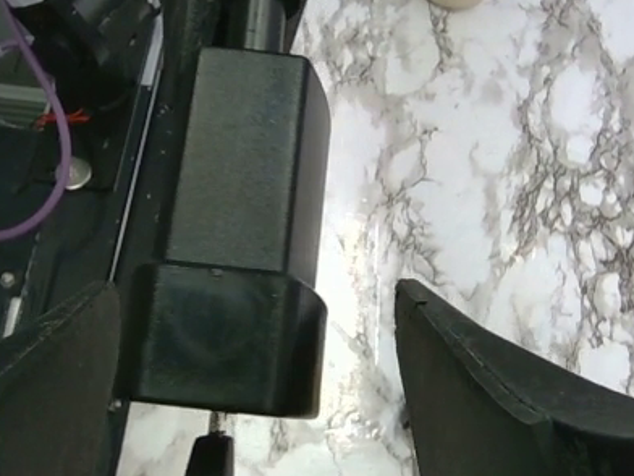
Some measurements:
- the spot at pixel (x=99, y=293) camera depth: 135 mm
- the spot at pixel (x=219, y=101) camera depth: 85 mm
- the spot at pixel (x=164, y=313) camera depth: 75 mm
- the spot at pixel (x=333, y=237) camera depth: 530 mm
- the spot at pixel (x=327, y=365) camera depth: 491 mm
